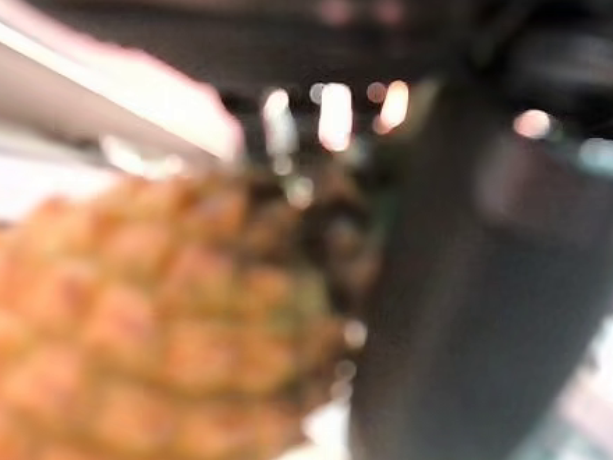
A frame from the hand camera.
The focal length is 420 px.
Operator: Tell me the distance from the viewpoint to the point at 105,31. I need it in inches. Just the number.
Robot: 2.4
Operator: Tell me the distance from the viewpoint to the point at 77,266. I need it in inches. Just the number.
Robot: 3.2
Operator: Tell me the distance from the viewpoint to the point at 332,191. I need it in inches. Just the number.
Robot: 3.6
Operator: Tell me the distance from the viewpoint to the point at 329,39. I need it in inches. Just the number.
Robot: 2.3
